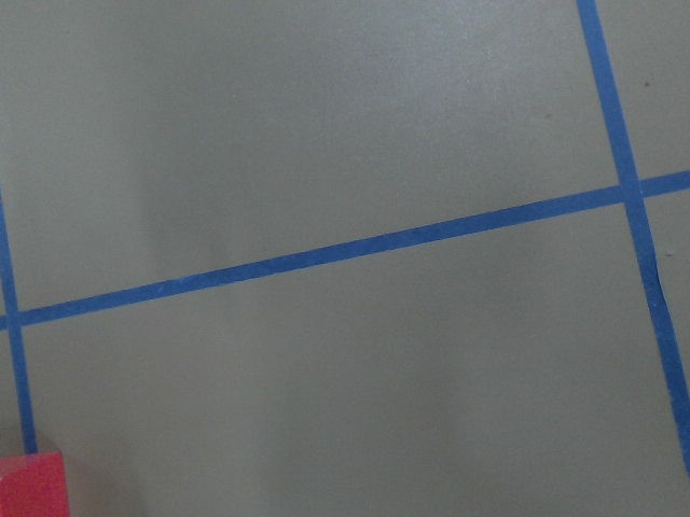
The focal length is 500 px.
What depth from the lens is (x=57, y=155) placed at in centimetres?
33.6

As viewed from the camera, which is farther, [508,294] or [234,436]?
[234,436]

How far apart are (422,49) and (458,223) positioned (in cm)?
10.8

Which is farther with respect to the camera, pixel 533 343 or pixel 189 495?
pixel 189 495

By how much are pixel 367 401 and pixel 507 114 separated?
18.7 cm

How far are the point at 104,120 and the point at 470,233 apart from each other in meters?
0.25

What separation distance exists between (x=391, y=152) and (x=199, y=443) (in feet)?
0.71

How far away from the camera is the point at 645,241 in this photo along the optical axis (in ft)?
0.90

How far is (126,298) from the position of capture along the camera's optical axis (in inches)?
12.69

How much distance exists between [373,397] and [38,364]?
0.737 feet

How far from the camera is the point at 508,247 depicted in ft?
0.94

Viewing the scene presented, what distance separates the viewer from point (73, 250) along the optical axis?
1.084 ft

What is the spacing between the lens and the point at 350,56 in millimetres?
306

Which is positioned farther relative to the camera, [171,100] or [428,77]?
[171,100]

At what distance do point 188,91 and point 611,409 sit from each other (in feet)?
1.04

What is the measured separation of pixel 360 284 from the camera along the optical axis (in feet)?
0.98

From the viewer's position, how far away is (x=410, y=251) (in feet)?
0.97

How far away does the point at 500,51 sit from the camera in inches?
11.47

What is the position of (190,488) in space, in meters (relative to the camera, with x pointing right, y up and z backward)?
(-0.097, -0.145, -0.310)

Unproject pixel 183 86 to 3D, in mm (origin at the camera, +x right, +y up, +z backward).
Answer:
(-105, 111, -323)

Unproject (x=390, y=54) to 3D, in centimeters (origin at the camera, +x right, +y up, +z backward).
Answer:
(2.8, 12.3, -30.2)
